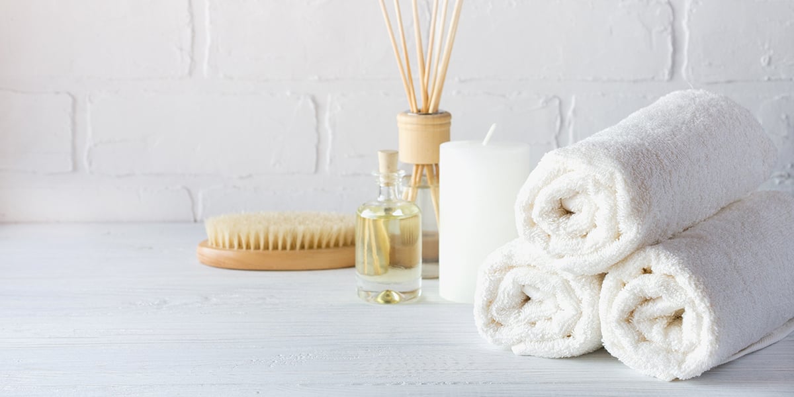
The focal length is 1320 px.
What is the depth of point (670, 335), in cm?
89.5
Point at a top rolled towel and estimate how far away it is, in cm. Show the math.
Location: (642, 180)
Edge pixels: (523, 235), (761, 128)
Apparent size = √((761 - 523)² + (235 - 128)²) = 261 px
Physical size ≈ 18.0 cm
Depth = focal length × physical size / apparent size = 1320 × 18.0 / 261 = 91.0 cm
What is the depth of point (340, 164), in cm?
135.6
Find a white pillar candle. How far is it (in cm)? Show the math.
Location: (476, 209)
Edge pixels: (451, 299), (495, 142)
Apparent size = √((495 - 451)² + (299 - 142)²) = 163 px
Physical size ≈ 13.0 cm
Depth = focal length × physical size / apparent size = 1320 × 13.0 / 163 = 105.3 cm
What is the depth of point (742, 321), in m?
0.900
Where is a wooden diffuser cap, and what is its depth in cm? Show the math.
Location: (422, 135)
Edge pixels: (401, 161), (442, 111)
Apparent size = √((442 - 401)² + (161 - 111)²) = 65 px
Physical size ≈ 5.4 cm
Depth = focal length × physical size / apparent size = 1320 × 5.4 / 65 = 109.7 cm
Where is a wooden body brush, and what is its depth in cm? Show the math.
Location: (278, 241)
Edge pixels: (199, 243), (353, 241)
Apparent size = √((353 - 199)² + (243 - 241)²) = 154 px
Physical size ≈ 13.9 cm
Depth = focal length × physical size / apparent size = 1320 × 13.9 / 154 = 119.1 cm
